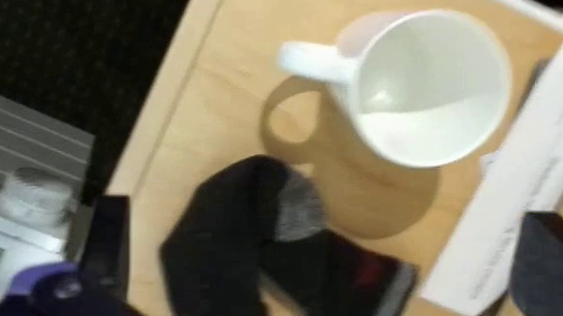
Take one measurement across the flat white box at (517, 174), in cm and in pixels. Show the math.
Actual size: about 5.7 cm
Endpoints: (491, 159), (559, 198)
Apparent size = sqrt((559 - 491)^2 + (198 - 159)^2) = 78 px
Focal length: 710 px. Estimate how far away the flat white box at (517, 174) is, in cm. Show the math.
Depth = focal length * actual size / apparent size = 710 * 5.7 / 78 = 51.9 cm
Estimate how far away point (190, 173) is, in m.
0.510
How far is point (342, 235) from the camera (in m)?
0.517
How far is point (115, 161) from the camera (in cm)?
125.3
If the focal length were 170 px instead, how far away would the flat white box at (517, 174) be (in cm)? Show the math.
Depth = focal length * actual size / apparent size = 170 * 5.7 / 78 = 12.4 cm
